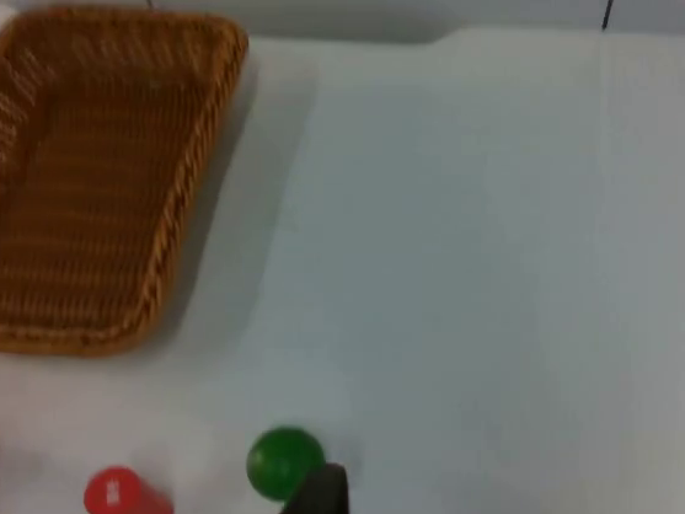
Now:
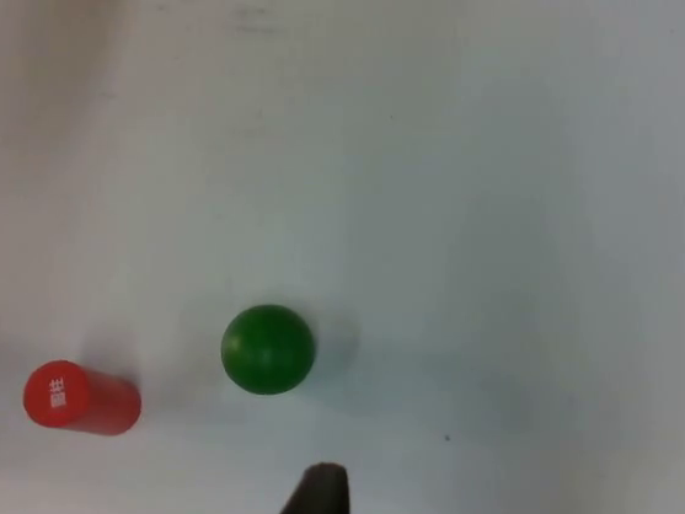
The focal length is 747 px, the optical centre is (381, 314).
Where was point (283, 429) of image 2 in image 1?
out of view
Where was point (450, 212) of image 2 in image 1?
[439, 356]
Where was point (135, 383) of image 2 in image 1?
[170, 498]
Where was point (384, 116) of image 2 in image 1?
[385, 282]
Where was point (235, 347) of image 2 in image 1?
[259, 460]
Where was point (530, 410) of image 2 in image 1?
out of view
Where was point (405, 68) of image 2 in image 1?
[402, 247]
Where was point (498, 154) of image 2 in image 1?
[477, 312]
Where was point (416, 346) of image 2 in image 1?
[411, 466]
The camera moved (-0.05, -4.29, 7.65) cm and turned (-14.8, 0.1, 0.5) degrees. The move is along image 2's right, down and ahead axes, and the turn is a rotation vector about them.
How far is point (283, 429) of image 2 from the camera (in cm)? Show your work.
Same point in image 1: out of view, so can't triangulate
Depth by eye ~ 37.0 cm
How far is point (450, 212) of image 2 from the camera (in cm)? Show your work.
Same point in image 1: (439, 356)
Lens distortion: small
Without the rotation = (439, 356) rotated by (14.8, -0.1, -0.5) degrees = (438, 160)
Shift in y = 160 - 212 = -52 px
Pixels from centre = 160 - 314 = -154 px
Depth = (focal length * move down - pixels from centre * move ahead) / shift = (747 * (-4.29) - (-154) * 7.65) / (-52) = (-3204.63 - (-1178.1)) / (-52) = -2026.53 / (-52) = 39.0 cm
